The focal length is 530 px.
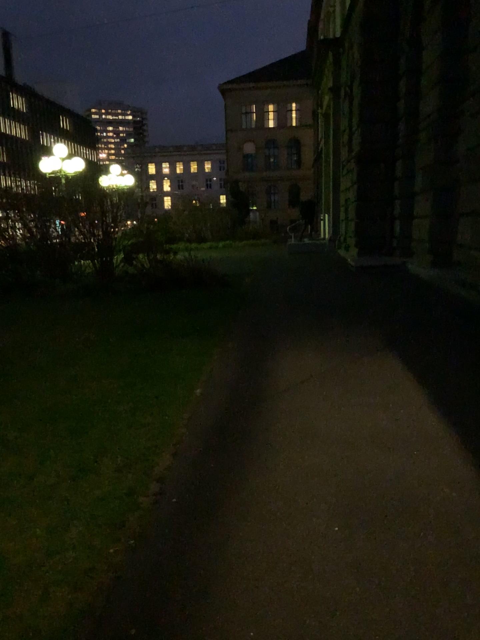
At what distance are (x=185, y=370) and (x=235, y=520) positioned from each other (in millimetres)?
2489

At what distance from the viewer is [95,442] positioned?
350 cm

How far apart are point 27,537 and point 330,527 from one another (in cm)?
141

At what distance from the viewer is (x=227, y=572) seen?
7.28 feet

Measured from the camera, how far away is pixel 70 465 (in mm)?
3193

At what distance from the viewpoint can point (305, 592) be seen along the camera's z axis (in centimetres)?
209

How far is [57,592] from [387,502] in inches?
62.1

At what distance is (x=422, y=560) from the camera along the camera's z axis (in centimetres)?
223

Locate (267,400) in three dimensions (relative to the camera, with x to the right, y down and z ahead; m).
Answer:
(0.23, 0.69, 4.18)

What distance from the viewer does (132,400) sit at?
14.0 ft

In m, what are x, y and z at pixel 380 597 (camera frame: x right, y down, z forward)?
(0.54, 1.10, 2.04)

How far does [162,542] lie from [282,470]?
0.88 m

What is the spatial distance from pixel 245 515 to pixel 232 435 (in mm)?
970

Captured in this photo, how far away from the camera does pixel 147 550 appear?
239 cm

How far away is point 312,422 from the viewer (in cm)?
372

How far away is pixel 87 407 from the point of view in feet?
13.5

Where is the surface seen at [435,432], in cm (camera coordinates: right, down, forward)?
(129, 78, 348)
